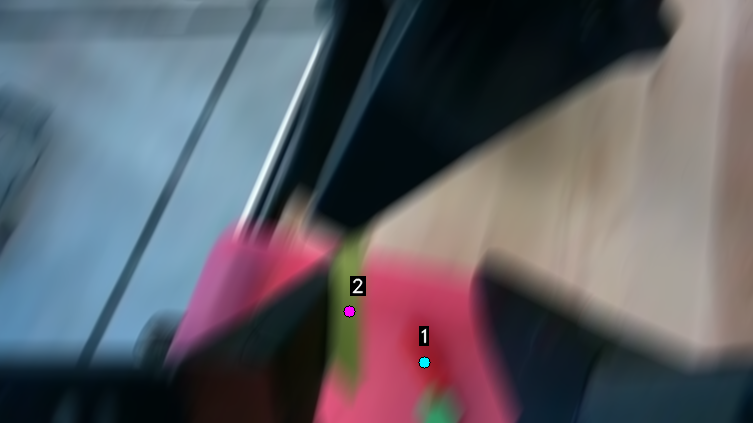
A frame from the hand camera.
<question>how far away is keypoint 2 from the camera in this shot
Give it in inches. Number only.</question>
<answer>3.7</answer>
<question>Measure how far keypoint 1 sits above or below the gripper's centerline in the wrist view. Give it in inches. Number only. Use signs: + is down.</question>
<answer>+4.9</answer>
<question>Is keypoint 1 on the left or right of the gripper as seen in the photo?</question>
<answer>right</answer>
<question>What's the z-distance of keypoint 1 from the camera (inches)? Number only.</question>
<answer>10.1</answer>
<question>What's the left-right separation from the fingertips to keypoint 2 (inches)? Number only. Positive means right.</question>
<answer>-0.7</answer>
